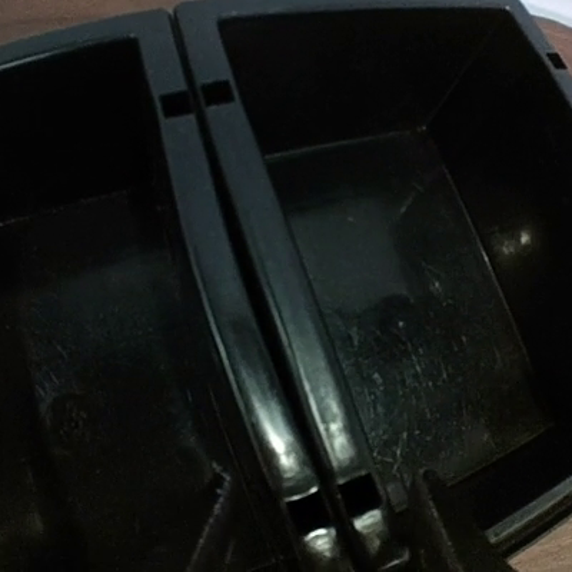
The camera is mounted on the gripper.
Along the gripper's pointing direction, the black plastic divided bin at (x=278, y=279) lies ahead of the fingertips by 17 mm.
The gripper is lined up with the black plastic divided bin at (x=278, y=279) once it moves 9 mm left and 43 mm up.
